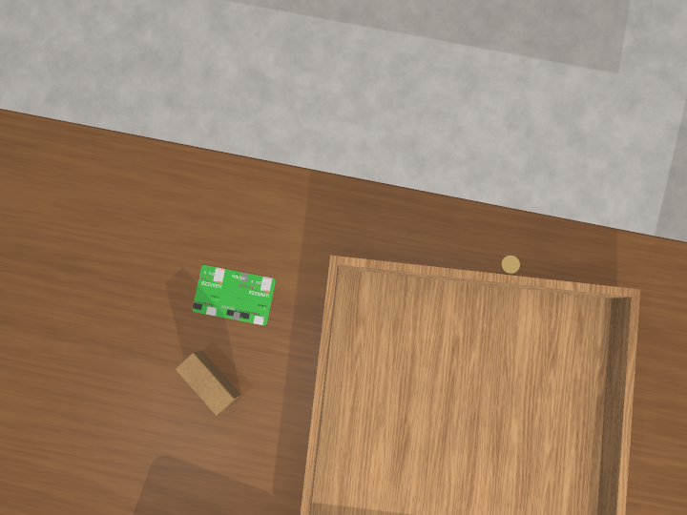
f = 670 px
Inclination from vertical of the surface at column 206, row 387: 90 deg
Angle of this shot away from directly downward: 6 deg
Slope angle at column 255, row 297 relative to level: 0 deg
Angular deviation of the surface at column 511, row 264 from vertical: 90 deg
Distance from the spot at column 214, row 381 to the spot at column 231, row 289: 11 centimetres
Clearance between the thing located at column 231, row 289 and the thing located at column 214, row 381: 4 centimetres
